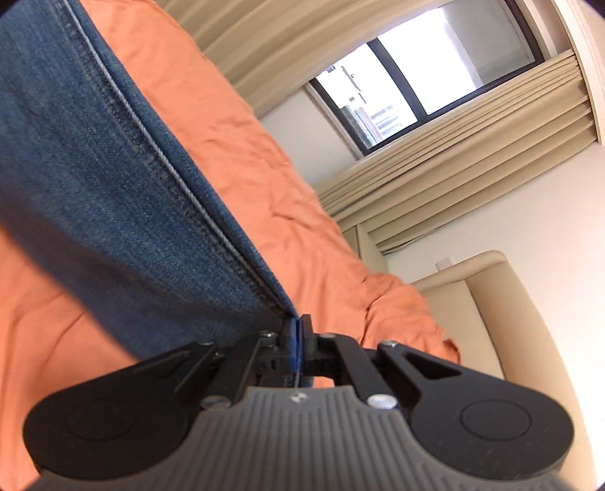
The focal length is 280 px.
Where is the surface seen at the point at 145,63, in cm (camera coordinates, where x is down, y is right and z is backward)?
(-42.2, -34.9, -43.6)

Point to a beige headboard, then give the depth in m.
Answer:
(511,321), 0.984 m

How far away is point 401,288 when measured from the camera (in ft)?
3.334

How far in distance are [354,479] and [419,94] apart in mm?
1969

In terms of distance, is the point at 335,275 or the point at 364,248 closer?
the point at 335,275

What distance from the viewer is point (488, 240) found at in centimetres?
142.2

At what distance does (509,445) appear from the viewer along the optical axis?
3.6 cm

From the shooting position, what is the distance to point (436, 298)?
51.15 inches

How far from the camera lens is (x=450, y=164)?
4.954 feet

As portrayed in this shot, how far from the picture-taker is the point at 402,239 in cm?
185.3

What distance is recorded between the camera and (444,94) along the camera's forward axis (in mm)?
1479

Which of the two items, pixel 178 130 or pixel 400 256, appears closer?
pixel 178 130

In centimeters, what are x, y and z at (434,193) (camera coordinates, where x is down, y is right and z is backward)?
(-39.1, 81.6, -161.6)

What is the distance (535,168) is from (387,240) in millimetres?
1211

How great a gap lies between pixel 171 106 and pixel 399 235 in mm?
1668

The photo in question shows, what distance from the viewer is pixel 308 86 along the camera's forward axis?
1.430 metres

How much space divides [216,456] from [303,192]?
2.822 ft

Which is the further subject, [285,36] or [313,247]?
[285,36]

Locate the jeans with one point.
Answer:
(114, 196)

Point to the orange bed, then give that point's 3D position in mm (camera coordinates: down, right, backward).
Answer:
(265, 181), at (-184, -97, -678)

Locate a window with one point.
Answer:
(416, 76)
